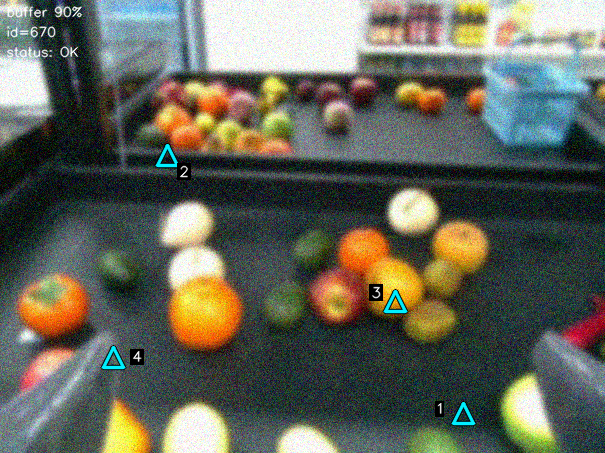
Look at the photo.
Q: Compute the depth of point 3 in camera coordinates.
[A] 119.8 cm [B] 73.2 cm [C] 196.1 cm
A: B
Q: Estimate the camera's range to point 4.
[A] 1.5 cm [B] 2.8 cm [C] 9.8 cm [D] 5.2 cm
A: C
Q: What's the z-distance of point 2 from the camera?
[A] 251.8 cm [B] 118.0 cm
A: B
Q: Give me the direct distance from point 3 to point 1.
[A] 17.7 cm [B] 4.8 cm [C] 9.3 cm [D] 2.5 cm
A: A
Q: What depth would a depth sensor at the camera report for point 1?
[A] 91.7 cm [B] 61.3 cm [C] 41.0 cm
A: B
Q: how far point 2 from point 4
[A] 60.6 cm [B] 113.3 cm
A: B
